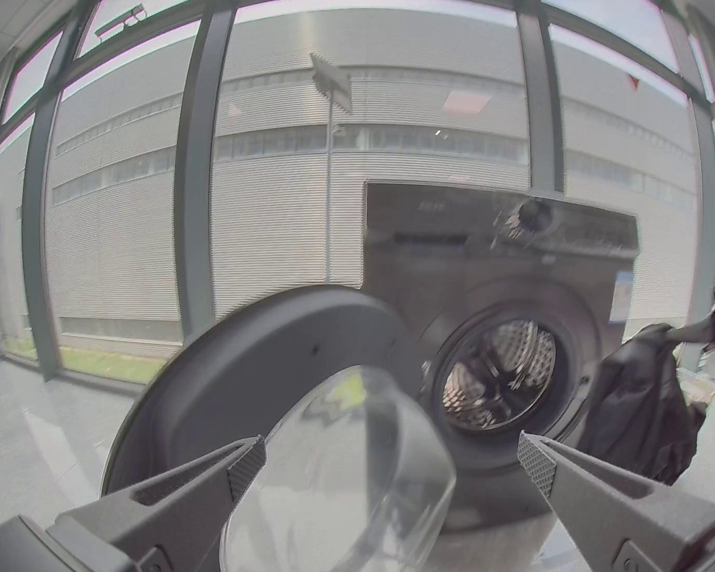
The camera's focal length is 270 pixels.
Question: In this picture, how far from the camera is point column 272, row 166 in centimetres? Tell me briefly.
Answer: Close to 107.1 cm.

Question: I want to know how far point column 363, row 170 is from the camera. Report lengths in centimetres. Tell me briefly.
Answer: The camera is 104.7 cm from point column 363, row 170.

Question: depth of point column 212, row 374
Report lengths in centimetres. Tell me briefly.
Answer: 15.1 cm or so.

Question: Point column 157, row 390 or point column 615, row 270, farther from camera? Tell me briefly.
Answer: I'd go with point column 615, row 270.

